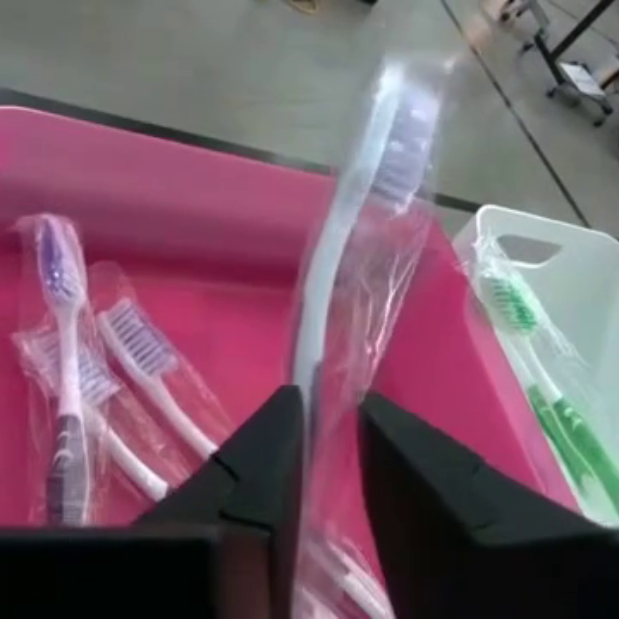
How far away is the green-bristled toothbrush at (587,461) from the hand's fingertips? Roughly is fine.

19 cm

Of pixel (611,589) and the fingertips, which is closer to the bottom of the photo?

pixel (611,589)

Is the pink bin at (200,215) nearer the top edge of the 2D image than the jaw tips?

yes

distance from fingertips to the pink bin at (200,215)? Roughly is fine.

13 cm

